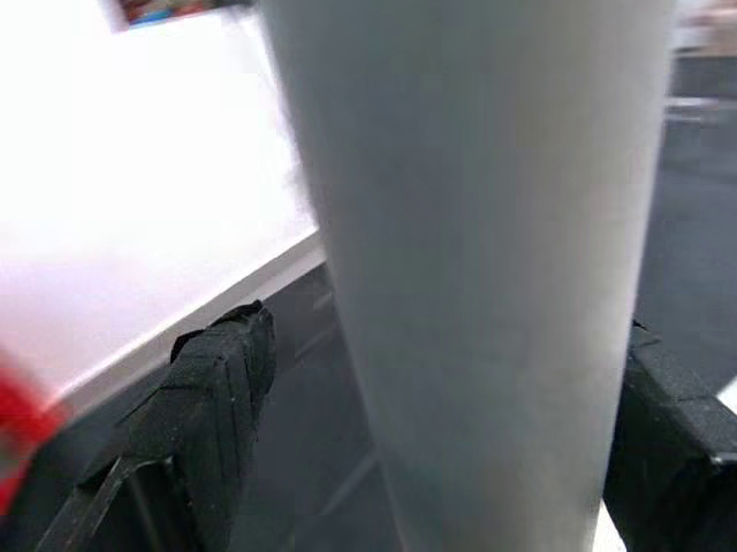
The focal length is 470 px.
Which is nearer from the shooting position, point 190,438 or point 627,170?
point 627,170

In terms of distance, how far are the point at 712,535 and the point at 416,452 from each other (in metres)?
0.04

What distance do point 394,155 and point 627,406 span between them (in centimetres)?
5.5

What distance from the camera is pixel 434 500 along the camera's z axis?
0.07 meters

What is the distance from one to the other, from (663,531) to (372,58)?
2.82 inches

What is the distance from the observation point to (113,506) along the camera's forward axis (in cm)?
5.4

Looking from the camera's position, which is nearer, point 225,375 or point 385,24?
point 385,24

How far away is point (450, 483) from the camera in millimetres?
65

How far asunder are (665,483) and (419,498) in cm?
3.4

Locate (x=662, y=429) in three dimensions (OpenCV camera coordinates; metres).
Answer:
(0.040, 0.021, 0.063)

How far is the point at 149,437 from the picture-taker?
62 millimetres

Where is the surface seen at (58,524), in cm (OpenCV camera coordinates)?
(-3.6, 2.9, 5.4)

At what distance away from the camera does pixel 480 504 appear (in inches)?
2.57

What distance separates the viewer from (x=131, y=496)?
56 mm

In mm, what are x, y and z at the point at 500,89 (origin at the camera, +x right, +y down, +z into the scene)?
(11, -16, 38)

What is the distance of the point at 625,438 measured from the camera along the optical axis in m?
0.07

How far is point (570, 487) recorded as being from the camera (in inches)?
2.58

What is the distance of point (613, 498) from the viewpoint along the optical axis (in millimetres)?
70

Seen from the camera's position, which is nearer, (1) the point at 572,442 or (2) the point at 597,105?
(2) the point at 597,105

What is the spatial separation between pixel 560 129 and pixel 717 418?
4.9 centimetres
